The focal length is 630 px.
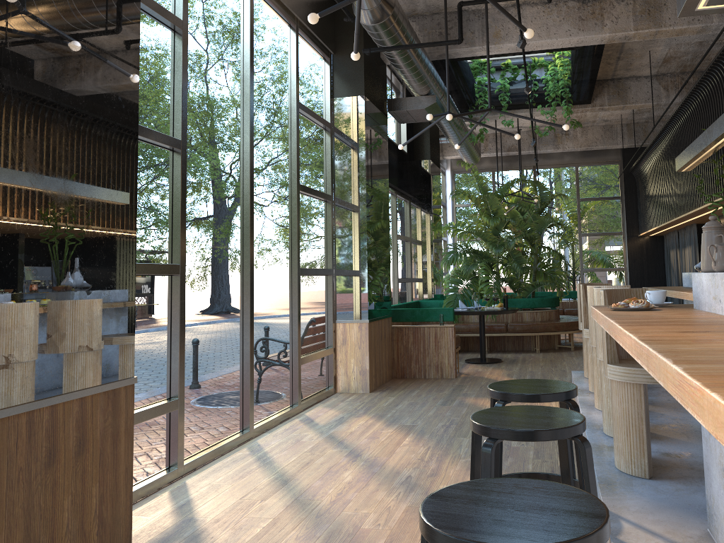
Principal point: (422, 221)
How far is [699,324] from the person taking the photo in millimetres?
1862

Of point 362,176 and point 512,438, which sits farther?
point 362,176

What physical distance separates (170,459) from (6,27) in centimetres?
274

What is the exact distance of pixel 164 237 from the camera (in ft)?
13.1

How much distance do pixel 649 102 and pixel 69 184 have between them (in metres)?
9.45

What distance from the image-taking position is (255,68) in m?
5.37

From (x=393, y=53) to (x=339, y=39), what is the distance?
1.06 meters

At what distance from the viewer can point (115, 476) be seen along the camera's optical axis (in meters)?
2.82

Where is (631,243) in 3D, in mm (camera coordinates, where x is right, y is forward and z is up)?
(4684, 14010, -497)

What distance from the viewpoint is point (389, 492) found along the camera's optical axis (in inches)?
141

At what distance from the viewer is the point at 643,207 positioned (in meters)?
13.2

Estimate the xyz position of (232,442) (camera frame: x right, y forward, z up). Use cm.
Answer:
(-138, 461, -162)

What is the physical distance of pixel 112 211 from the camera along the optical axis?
2.88 meters

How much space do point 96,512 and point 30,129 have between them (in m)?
1.63

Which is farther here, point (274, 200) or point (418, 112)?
point (418, 112)

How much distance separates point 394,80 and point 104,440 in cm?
790

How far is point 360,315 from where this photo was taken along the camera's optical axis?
269 inches

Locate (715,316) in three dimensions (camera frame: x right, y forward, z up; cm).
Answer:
(101, 217, -33)

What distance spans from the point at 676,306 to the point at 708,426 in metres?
2.19

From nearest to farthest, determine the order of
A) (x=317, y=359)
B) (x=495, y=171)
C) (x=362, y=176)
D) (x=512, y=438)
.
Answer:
(x=512, y=438), (x=317, y=359), (x=362, y=176), (x=495, y=171)

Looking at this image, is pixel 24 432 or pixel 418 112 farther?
pixel 418 112

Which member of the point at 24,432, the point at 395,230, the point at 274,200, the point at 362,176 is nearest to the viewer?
the point at 24,432

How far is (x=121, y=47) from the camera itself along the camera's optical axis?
2.98m
